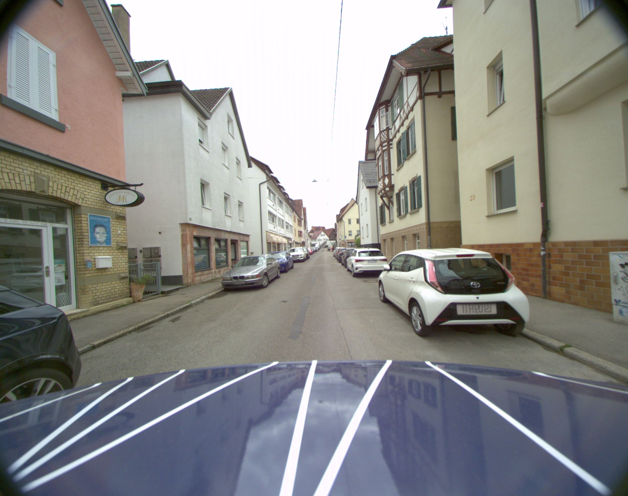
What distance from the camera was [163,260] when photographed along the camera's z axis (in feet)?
32.6

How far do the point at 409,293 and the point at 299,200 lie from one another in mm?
63591

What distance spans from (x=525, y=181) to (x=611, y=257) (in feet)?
8.00

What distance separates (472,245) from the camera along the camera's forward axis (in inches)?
298

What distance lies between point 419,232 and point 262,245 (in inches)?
645

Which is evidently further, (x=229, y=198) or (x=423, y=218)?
(x=229, y=198)

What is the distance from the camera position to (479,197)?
706 centimetres

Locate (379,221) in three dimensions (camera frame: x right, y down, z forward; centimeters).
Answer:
(671, -304, 2310)

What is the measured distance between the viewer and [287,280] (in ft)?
38.9

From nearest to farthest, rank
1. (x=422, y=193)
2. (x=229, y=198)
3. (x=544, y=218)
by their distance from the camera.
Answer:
(x=544, y=218) → (x=422, y=193) → (x=229, y=198)

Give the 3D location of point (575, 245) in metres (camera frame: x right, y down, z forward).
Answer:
(5.25, -0.10, 4.46)

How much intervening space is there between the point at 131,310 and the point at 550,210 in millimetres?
11412

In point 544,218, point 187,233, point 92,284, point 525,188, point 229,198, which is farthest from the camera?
point 229,198

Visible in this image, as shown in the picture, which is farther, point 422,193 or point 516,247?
point 422,193

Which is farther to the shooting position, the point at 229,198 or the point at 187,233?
the point at 229,198

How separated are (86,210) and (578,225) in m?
11.4

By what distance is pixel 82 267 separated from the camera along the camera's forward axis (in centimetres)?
573

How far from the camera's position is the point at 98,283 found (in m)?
6.13

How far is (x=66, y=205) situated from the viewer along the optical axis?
5.47 m

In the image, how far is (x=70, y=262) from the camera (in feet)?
18.6

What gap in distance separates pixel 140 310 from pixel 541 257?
10.8 meters

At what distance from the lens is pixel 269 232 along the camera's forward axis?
2446cm

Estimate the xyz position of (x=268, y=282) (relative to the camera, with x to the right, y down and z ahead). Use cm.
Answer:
(-203, 136, 956)
